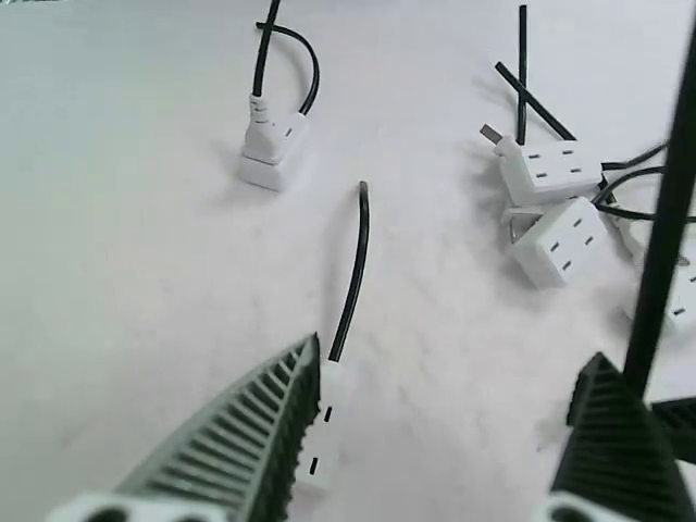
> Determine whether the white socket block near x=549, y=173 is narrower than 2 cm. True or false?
False.
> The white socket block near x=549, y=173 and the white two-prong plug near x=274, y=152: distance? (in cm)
15.2
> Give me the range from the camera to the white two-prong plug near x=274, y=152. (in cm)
28.1
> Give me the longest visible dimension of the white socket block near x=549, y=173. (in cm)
5.3
